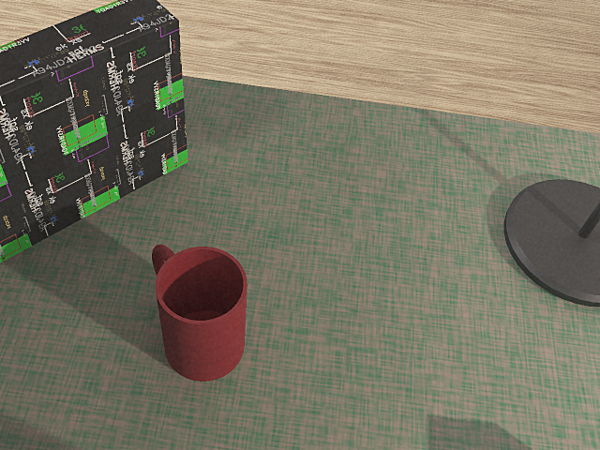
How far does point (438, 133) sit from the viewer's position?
806mm

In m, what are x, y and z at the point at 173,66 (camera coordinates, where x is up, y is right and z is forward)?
(0.144, -0.114, 0.635)

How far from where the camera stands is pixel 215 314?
25.07 inches

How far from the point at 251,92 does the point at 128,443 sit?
0.42m

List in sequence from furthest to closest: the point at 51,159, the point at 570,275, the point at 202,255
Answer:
the point at 570,275
the point at 51,159
the point at 202,255

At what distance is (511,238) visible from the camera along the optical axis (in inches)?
27.73

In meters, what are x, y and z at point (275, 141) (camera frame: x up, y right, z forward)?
(0.093, -0.027, 0.777)

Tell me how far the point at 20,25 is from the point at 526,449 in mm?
2086

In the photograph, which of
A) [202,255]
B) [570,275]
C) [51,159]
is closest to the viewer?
[202,255]

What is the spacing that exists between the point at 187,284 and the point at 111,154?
0.508ft

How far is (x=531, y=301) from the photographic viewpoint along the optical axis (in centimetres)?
67.9

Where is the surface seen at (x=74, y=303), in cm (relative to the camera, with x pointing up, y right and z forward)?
(-7.1, -20.4, 63.6)

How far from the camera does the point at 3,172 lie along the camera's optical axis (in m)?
0.58

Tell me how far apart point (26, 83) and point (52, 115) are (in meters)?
0.04

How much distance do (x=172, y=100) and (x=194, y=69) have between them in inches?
60.22

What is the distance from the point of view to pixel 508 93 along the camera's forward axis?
86.54 inches

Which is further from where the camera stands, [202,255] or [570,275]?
[570,275]

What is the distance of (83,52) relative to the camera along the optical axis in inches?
22.28

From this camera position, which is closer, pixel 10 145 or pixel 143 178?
pixel 10 145

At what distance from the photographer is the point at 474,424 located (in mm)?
600

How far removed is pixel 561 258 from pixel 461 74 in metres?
1.64

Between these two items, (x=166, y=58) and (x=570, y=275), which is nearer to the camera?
(x=166, y=58)

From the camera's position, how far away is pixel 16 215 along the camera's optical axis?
62.6 centimetres
